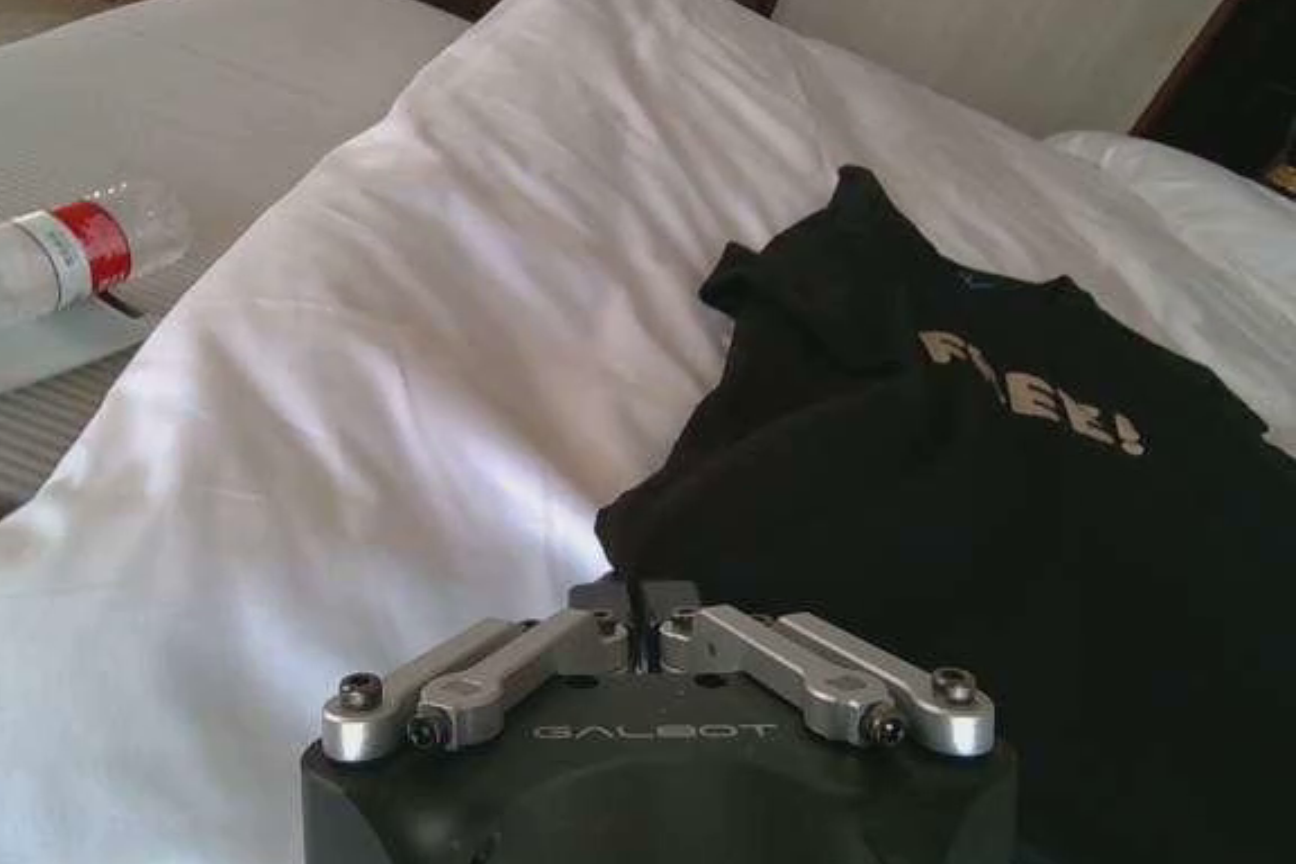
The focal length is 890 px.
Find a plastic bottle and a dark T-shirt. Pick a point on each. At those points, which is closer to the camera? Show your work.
Plastic bottle: pixel (43, 259), depth ≈ 56.4 cm
Dark T-shirt: pixel (948, 496), depth ≈ 44.4 cm
Compare the depths: 44.4 < 56.4
Closer to the camera: dark T-shirt
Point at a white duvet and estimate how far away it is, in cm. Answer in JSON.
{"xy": [358, 455], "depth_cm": 31.7}
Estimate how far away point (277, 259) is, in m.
0.412
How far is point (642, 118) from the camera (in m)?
0.807
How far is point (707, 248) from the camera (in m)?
0.636
